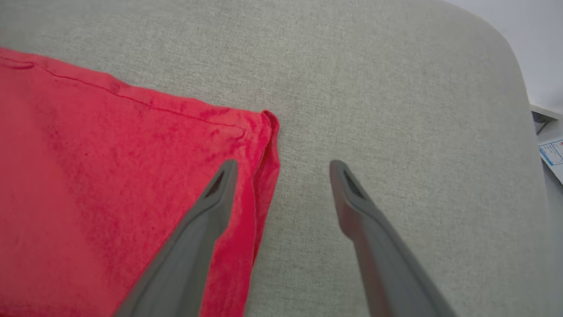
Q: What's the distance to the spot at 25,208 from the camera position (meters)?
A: 0.146 meters
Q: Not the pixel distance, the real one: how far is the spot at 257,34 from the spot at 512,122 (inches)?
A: 11.0 inches
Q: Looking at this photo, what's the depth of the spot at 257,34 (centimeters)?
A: 21.1 centimeters
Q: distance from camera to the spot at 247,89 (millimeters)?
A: 192 millimeters
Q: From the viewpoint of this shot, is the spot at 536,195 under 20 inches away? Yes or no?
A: yes
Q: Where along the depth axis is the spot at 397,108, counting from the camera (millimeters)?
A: 212 millimeters
